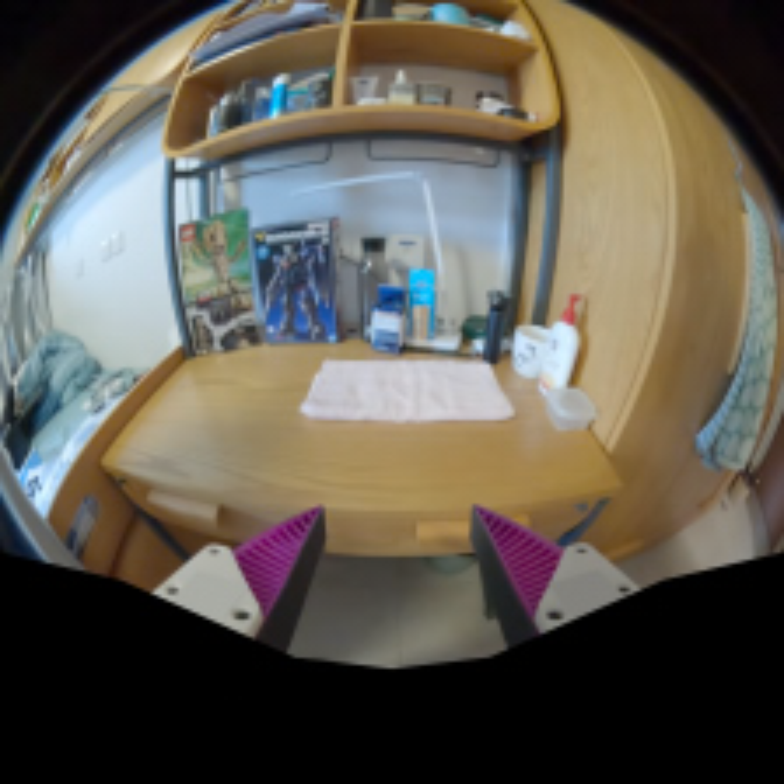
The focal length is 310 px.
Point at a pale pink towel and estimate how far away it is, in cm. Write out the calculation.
Location: (407, 393)
Edge pixels: (309, 392), (502, 392)
Span in pixels = 502 - 309 = 193 px
Physical span ≈ 36.1 cm
Distance = focal length · physical span / span in pixels = 310 · 36.1 / 193 = 58.0 cm
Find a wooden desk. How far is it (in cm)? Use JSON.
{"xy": [246, 449], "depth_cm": 42.7}
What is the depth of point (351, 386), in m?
0.572
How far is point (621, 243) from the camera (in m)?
0.339
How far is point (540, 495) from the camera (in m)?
0.356
